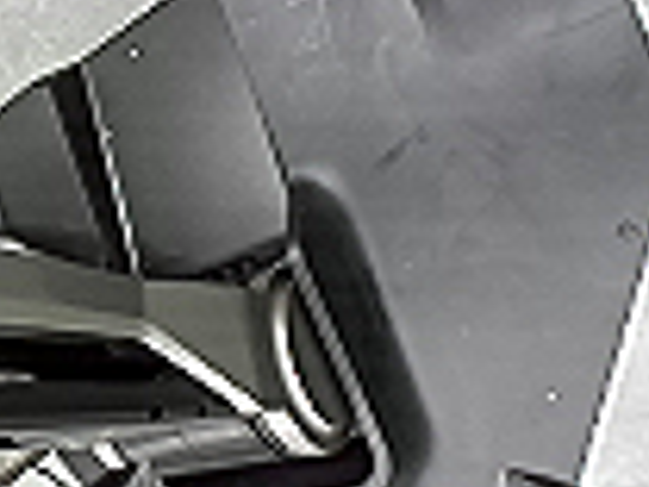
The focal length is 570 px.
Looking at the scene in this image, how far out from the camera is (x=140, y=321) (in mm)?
265

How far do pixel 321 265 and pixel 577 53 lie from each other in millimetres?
197

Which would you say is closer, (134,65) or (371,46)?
(371,46)

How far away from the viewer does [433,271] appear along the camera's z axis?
14.71 inches

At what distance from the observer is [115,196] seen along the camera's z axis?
0.515 metres

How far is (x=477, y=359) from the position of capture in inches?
14.75

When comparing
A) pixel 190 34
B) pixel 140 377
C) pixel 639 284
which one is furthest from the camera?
pixel 190 34

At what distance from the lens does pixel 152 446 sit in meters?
0.375

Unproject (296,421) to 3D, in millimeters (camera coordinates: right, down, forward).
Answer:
(-17, 105, 336)

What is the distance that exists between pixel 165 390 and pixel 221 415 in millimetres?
51

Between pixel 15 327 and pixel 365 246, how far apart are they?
9.06 inches

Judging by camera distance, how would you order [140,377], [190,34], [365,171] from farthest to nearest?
1. [190,34]
2. [365,171]
3. [140,377]

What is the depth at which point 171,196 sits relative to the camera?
0.500 meters

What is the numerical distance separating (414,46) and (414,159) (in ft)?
0.230

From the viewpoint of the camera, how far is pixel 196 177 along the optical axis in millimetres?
488

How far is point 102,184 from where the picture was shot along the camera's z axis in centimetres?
50.9

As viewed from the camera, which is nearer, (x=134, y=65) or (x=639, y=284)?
(x=639, y=284)

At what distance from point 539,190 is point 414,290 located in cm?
9.5

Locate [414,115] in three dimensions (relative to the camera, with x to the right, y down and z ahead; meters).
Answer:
(0.056, -0.081, 0.366)

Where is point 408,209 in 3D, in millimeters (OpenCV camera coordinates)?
(53, -22, 374)

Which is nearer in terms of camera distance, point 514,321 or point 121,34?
point 514,321

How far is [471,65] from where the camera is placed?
352mm

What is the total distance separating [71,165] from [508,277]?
1.243ft
